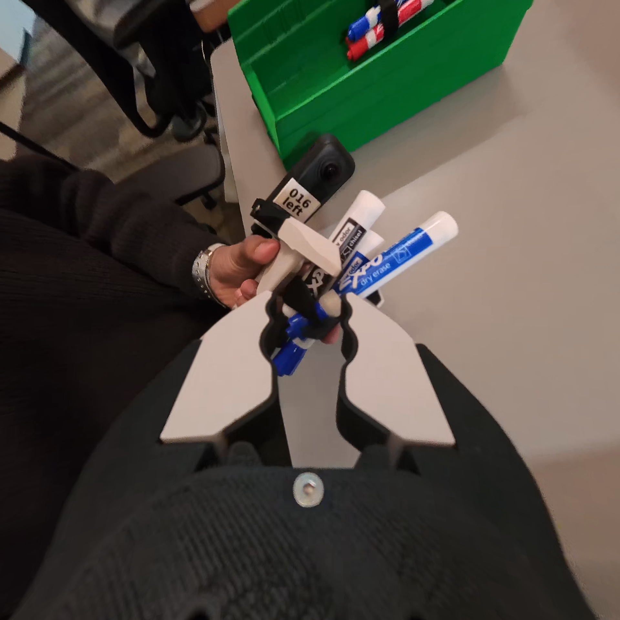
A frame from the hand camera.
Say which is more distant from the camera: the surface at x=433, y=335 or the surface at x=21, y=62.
the surface at x=21, y=62
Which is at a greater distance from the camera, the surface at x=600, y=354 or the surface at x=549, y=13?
the surface at x=549, y=13
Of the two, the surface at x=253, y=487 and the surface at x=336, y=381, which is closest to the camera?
the surface at x=253, y=487
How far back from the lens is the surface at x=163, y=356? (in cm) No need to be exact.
29 cm
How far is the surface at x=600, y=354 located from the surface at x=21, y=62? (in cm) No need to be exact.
477 cm
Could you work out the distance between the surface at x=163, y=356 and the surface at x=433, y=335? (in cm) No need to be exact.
30 cm
